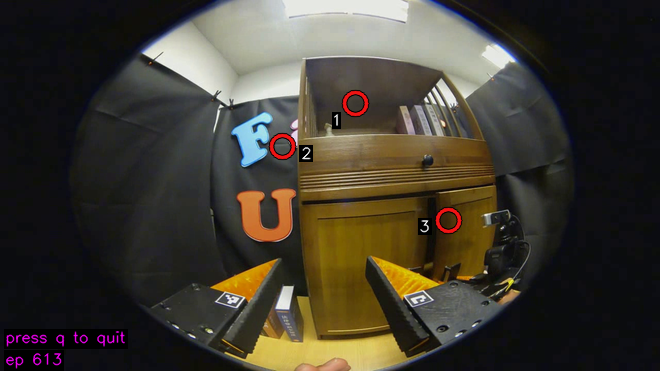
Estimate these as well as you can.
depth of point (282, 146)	32 inches
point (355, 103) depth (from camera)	28 inches
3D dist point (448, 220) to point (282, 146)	32 inches
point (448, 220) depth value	12 inches
